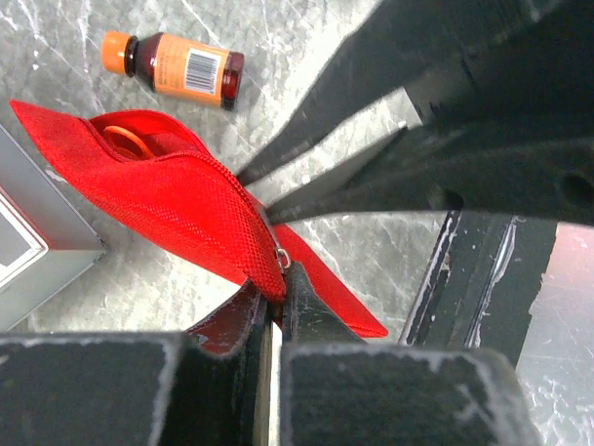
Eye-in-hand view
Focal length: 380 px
### Of pixel (294, 72) and pixel (360, 64), which one is farther from the camera?
pixel (294, 72)

### Looking at this photo, is pixel (390, 68) farther from the camera than pixel (546, 331)?
no

### Along the viewing direction, how far away is pixel (545, 176)?
roughly 78 millimetres

### In this picture, how far from the camera is pixel (336, 98)?
roughly 105 millimetres

### Camera distance of pixel (175, 263)?
roughly 301 millimetres

### How far does pixel (360, 64) sit from pixel (294, 72)?
roughly 256 millimetres

